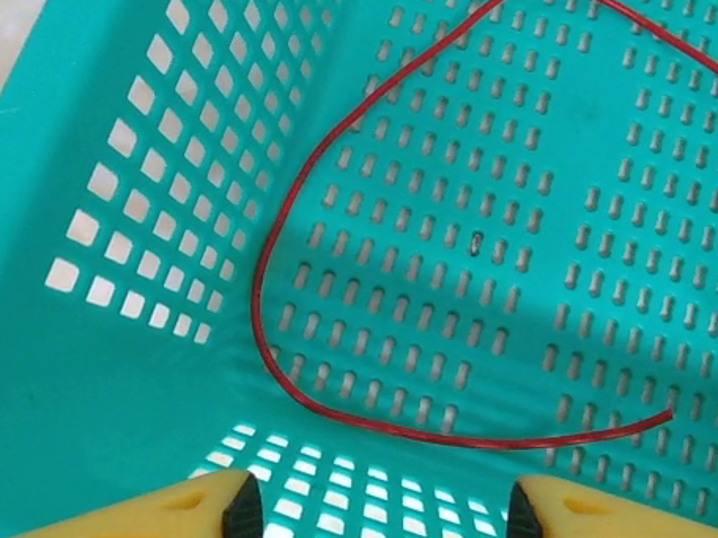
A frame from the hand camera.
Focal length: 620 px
i need the depth for the point at (25,320)
(Unit: centimetres)
11.7 cm

Who is nearer to the camera, the point at (222,280) or the point at (35,406)?
the point at (35,406)

Check whether the distance from the camera to the point at (218,33) exceeds 30 cm.
no

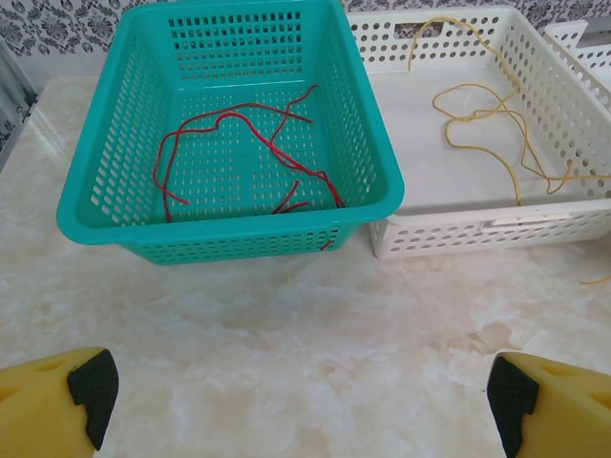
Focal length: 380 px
i need the depth for the point at (266,244)
(Unit: centimetres)
33.3 cm

Check whether the distance from the camera to the point at (292,445) exceeds 20 cm.
yes

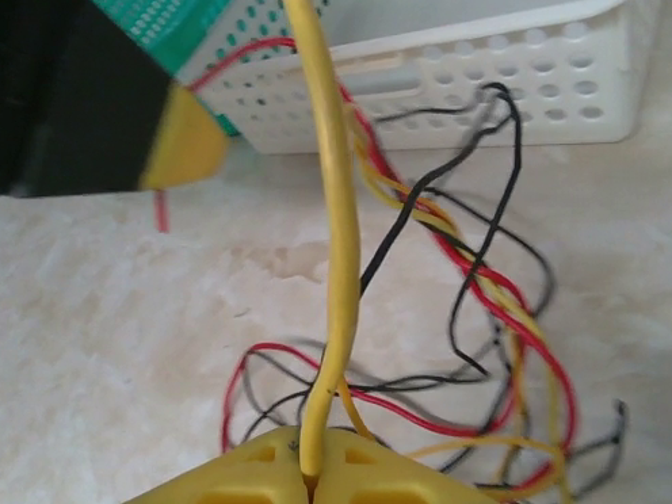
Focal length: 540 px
i need the depth for the point at (214,439)
(Unit: centimetres)
25.9 cm

Check whether the distance from the camera to the point at (485,46) exceeds 12 cm.
yes

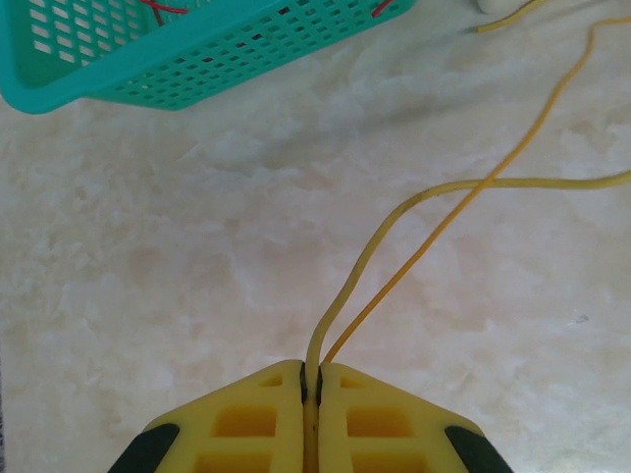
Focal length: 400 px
i need the depth for the point at (191,328)
(Unit: centimetres)
28.1 cm

Check whether the distance from the camera to the point at (59,227) exceeds 80 cm.
no

